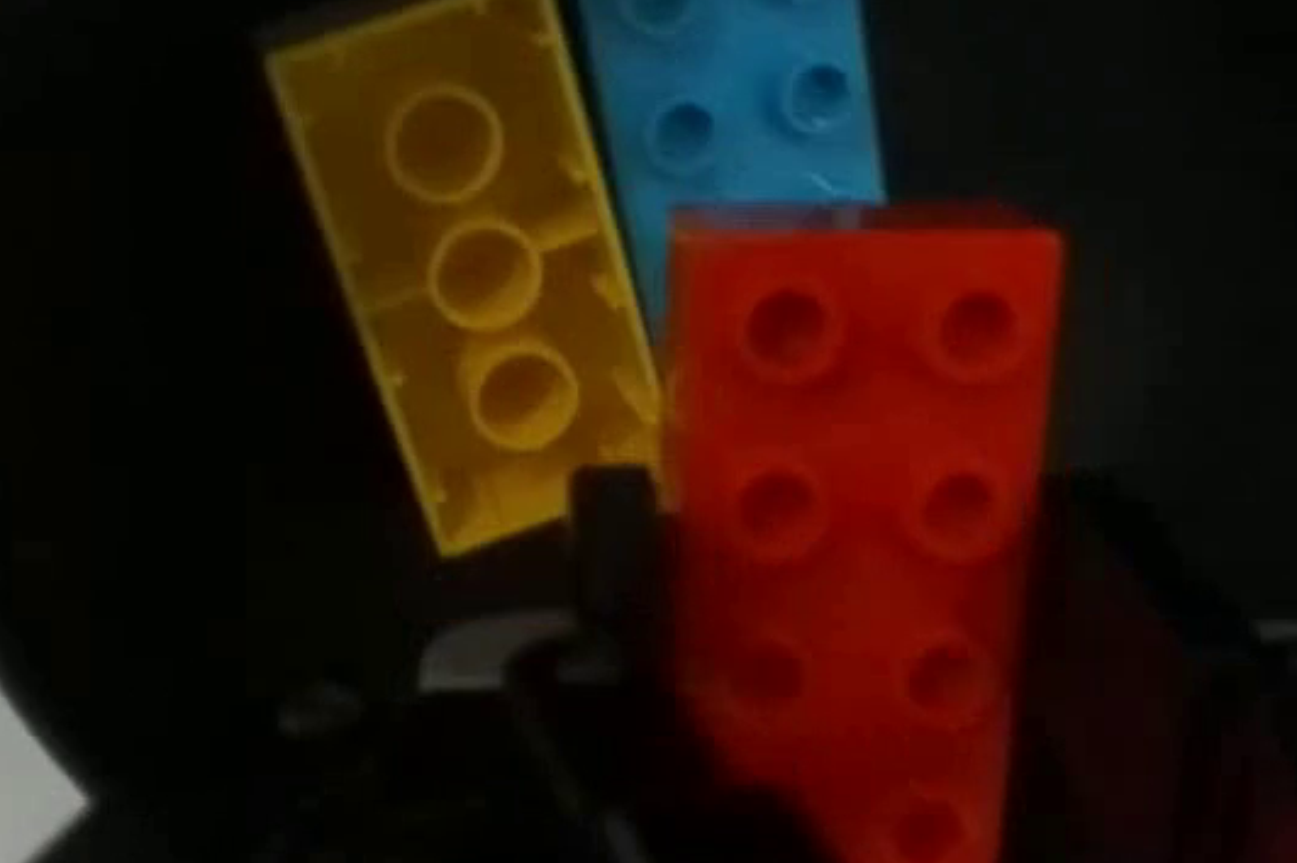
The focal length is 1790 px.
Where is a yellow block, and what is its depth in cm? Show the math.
Pixel: (469, 264)
Opposite edges: (345, 302), (611, 213)
Apparent size = √((611 − 345)² + (302 − 213)²) = 280 px
Physical size ≈ 3.2 cm
Distance from the camera = focal length × physical size / apparent size = 1790 × 3.2 / 280 = 20.5 cm
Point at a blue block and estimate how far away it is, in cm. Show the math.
Pixel: (727, 23)
Opposite edges: (599, 124), (870, 62)
Apparent size = √((870 − 599)² + (124 − 62)²) = 278 px
Physical size ≈ 3.0 cm
Distance from the camera = focal length × physical size / apparent size = 1790 × 3.0 / 278 = 19.3 cm
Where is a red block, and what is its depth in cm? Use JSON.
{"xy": [861, 508], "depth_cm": 15.5}
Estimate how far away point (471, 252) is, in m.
0.203
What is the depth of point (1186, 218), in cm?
22.7
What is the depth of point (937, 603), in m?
0.159
